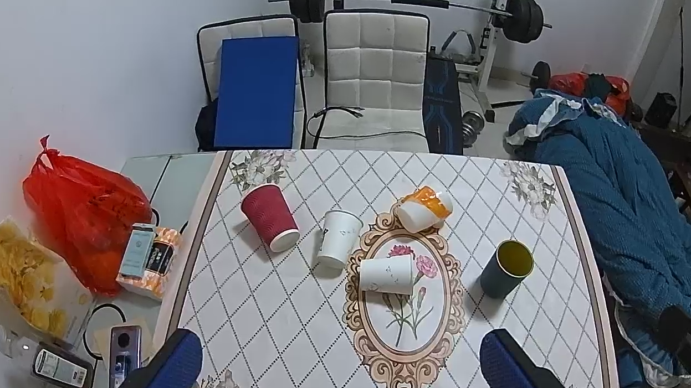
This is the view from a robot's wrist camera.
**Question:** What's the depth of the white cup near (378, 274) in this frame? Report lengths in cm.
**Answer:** 55.1 cm

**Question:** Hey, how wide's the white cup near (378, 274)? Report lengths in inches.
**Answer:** 2.3 in

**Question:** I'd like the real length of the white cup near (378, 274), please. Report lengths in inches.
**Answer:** 3.6 in

